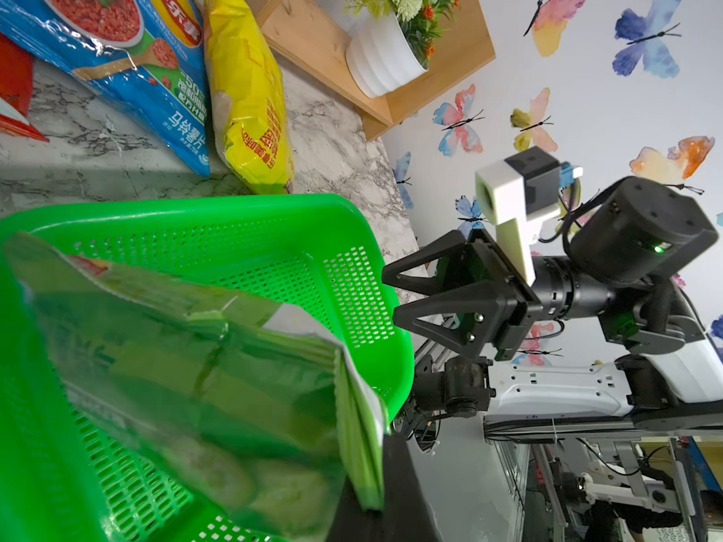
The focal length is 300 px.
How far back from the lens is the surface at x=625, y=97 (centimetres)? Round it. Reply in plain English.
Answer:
In camera coordinates, the surface at x=625, y=97 has a depth of 57 centimetres.
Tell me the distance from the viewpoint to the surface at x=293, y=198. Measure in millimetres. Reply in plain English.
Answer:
The surface at x=293, y=198 has a depth from the camera of 326 millimetres.
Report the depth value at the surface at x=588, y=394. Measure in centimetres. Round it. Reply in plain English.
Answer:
From where the picture was taken, the surface at x=588, y=394 is about 42 centimetres away.
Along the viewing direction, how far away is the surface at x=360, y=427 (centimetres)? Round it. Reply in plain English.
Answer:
Along the camera's viewing axis, the surface at x=360, y=427 is 7 centimetres out.
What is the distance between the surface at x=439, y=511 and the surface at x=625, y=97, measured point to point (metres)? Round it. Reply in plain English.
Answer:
The distance separating the surface at x=439, y=511 and the surface at x=625, y=97 is roughly 0.81 metres.
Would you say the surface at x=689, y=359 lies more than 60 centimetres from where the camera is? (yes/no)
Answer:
No
